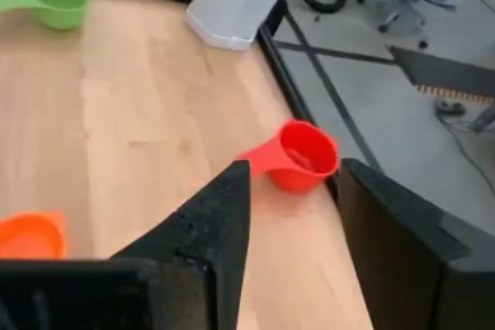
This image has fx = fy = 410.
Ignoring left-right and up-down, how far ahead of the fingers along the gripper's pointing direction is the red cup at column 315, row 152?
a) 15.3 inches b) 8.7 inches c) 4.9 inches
a
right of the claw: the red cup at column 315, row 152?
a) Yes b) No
a
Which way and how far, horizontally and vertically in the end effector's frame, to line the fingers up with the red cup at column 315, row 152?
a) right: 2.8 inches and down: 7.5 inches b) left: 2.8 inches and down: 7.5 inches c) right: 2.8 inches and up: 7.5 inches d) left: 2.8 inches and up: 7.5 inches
a
